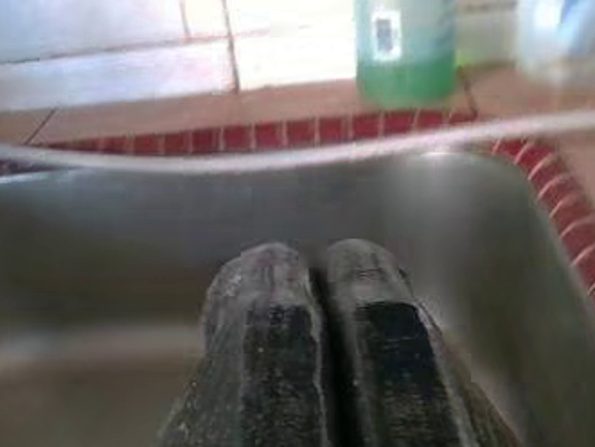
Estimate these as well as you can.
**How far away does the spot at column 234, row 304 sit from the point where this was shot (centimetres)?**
Approx. 7.5 centimetres

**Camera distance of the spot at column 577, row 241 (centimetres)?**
Approx. 31.7 centimetres

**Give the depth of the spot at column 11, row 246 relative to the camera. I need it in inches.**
Approx. 18.4 inches

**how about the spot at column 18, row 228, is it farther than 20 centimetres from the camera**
Yes

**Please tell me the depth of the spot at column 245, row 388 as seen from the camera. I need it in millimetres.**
Approx. 63 millimetres

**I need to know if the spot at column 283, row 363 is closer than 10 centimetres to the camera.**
Yes

